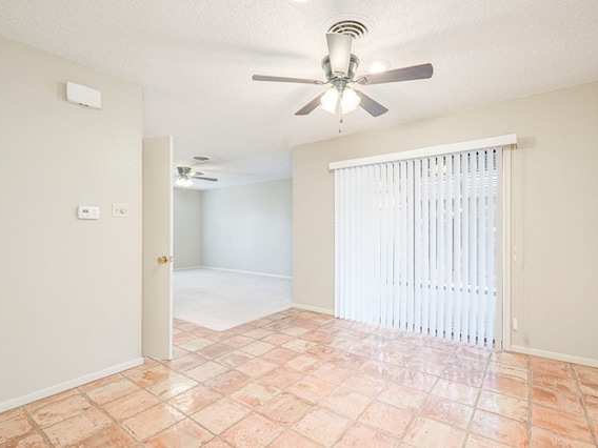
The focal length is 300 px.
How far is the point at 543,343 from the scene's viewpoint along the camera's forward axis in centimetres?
272

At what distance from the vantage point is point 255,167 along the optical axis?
6.46 m

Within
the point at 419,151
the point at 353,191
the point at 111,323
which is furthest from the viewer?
the point at 353,191

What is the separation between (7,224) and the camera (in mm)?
2114

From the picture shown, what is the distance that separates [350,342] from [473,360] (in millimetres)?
1169

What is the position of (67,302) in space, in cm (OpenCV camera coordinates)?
(-173, 59, 237)

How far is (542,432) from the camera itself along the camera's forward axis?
173 cm

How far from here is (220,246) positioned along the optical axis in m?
9.40

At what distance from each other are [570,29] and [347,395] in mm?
2860

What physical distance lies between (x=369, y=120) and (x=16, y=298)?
11.5 feet

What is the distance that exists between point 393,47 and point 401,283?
8.12ft

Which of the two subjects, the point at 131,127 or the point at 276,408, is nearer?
the point at 276,408

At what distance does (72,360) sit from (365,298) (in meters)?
2.96

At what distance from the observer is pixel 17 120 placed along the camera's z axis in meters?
2.16

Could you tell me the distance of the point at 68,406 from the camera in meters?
2.14

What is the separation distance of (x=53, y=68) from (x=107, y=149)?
24.8 inches

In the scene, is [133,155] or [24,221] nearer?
[24,221]

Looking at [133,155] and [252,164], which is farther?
[252,164]

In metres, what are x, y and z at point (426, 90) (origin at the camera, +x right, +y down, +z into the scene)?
(1.18, -1.22, 2.73)

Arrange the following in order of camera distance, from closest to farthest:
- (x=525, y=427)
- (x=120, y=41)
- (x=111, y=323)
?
1. (x=525, y=427)
2. (x=120, y=41)
3. (x=111, y=323)

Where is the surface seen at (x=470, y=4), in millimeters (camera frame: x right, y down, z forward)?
(973, -1246, 1675)

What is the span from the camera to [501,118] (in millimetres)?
2928

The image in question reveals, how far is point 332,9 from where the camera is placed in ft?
5.79
